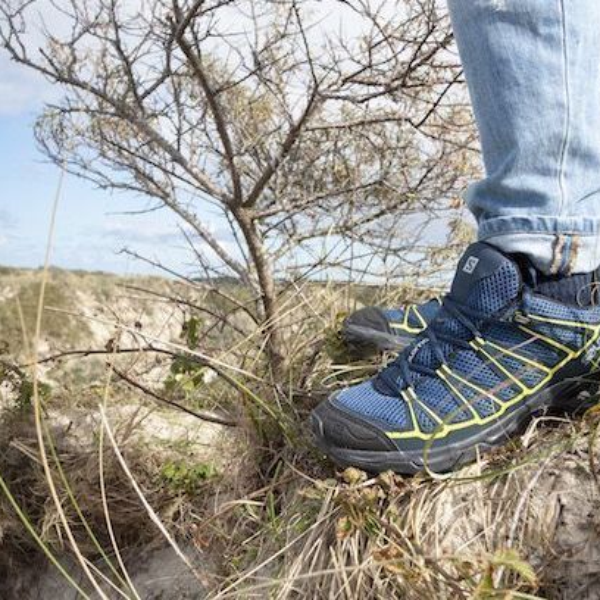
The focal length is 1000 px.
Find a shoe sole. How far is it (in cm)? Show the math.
Pixel: (475, 441)
Edges: (337, 462), (599, 394)
Apparent span = sqrt((599 - 337)**2 + (462 - 394)**2) = 271 px
Physical span ~ 23.9 cm
Depth = focal length * physical span / apparent span = 1000 * 23.9 / 271 = 88.2 cm
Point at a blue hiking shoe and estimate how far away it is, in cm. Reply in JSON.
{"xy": [484, 366], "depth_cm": 90.4}
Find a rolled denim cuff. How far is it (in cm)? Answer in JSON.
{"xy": [549, 241], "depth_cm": 88.1}
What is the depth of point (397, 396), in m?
0.905
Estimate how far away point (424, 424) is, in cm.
87.8
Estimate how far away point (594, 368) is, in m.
0.915
